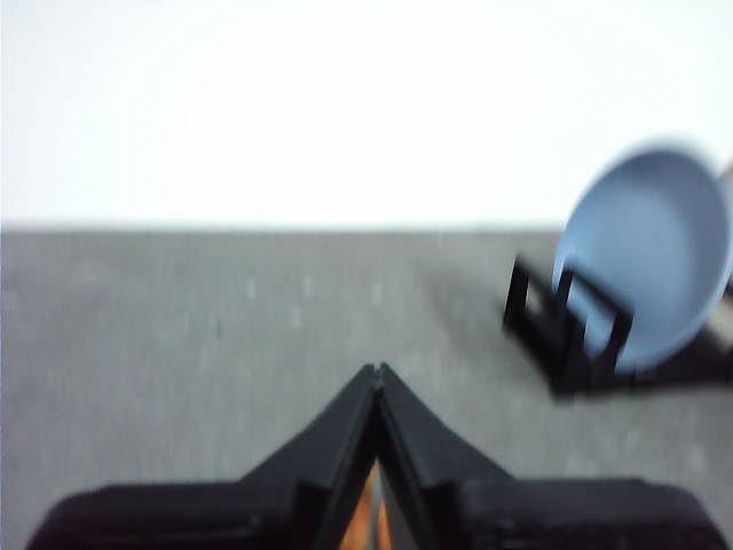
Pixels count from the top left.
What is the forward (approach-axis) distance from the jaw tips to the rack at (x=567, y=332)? 0.283 m
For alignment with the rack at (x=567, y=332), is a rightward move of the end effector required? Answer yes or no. Yes
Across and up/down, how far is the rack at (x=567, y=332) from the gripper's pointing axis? 0.158 m to the right, then 0.124 m down
